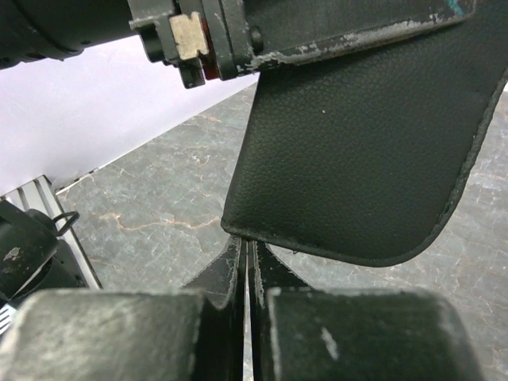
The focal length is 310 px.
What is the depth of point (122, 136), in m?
0.651
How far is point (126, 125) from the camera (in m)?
0.645
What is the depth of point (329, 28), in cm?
9.8
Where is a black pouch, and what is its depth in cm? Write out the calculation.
Position in the image: (362, 143)
Edge pixels: (258, 86), (479, 147)
Size in the image = sqrt((479 - 258)^2 + (147 - 86)^2) = 229 px
Physical size: about 8.9 cm
Distance = focal length * physical size / size in the image = 310 * 8.9 / 229 = 12.0 cm
